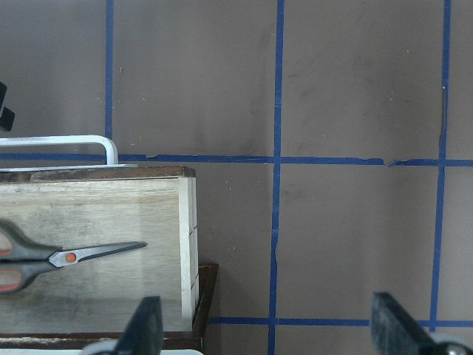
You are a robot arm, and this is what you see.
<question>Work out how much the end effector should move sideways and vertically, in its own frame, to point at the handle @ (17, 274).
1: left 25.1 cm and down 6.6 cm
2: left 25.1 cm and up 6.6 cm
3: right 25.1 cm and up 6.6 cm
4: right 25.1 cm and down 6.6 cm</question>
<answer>1: left 25.1 cm and down 6.6 cm</answer>
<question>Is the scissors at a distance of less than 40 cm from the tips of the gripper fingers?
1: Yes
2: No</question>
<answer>1: Yes</answer>
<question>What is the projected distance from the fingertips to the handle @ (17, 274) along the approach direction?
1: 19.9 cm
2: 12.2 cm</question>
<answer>1: 19.9 cm</answer>
